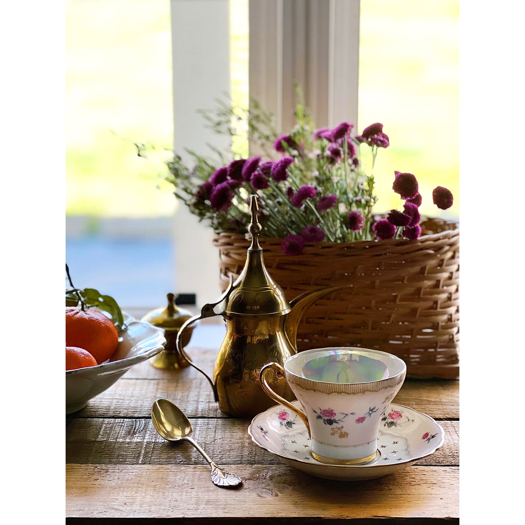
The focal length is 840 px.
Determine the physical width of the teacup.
It's about 92 millimetres across.
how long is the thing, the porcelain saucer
It comes to about 150 millimetres.
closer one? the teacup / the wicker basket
Should be the teacup.
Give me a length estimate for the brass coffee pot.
Approximately 193 millimetres.
